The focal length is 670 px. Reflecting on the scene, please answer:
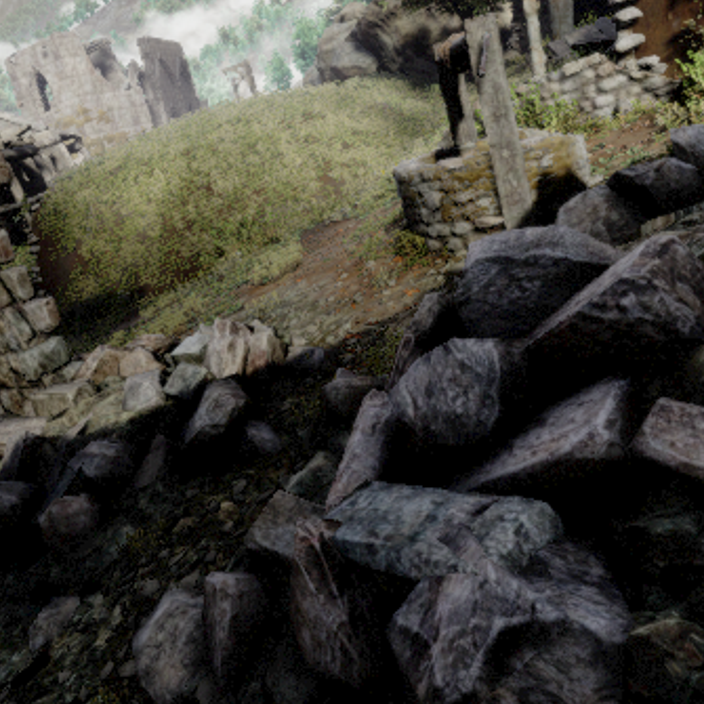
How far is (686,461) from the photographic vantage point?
8.07ft

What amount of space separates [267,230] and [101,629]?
29.1 ft

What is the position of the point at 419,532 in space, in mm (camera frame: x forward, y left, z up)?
(2764, -239, -679)

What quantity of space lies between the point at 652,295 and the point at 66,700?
3617 millimetres

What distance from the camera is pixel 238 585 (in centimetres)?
356

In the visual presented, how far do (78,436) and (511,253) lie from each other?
13.4ft

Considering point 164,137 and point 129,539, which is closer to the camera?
point 129,539

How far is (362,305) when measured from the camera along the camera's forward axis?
22.8 feet

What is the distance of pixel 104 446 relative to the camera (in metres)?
5.36

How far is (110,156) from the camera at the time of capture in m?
15.1

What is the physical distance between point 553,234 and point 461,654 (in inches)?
92.3

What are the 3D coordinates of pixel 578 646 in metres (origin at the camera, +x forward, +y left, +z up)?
(2.25, -0.66, -0.86)

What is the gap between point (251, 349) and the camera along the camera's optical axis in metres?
6.15

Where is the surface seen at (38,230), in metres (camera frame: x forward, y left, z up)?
(16.46, 8.21, 3.19)

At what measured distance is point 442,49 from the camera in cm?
719

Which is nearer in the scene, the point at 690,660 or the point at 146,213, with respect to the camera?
the point at 690,660

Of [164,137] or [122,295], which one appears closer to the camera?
[122,295]

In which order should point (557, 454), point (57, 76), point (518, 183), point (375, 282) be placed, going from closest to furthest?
point (557, 454)
point (518, 183)
point (375, 282)
point (57, 76)

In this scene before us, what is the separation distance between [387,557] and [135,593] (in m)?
2.32

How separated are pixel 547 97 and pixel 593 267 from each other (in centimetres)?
642

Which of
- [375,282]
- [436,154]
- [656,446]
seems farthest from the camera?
[436,154]

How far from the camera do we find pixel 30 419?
20.9 feet

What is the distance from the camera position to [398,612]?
255 cm
